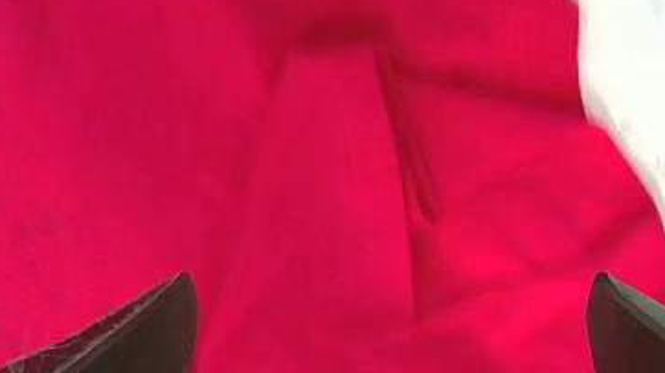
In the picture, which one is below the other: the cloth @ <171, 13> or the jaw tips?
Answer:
The jaw tips.
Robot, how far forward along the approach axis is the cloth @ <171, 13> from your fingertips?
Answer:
15.6 centimeters.
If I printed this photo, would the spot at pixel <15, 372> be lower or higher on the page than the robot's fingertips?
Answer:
Lower.
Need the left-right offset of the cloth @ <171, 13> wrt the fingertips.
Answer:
Left: 8.6 centimeters.
